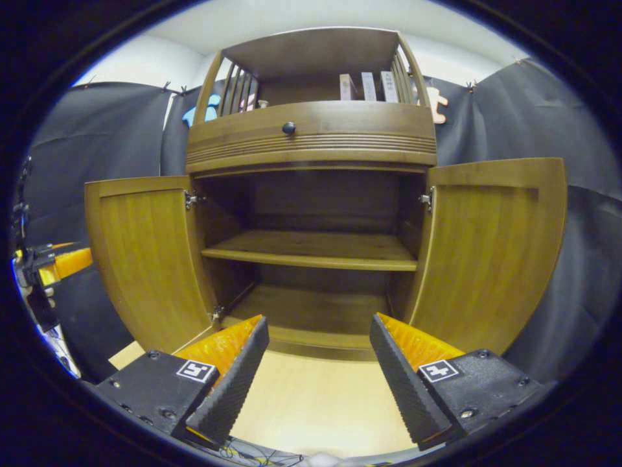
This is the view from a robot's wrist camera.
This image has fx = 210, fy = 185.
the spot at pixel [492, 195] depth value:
17 centimeters.
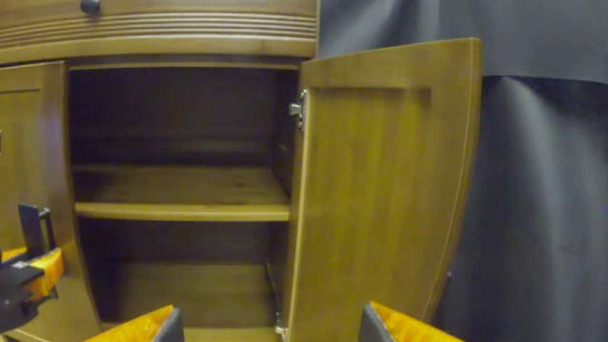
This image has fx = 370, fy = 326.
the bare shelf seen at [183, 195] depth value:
53 centimeters.
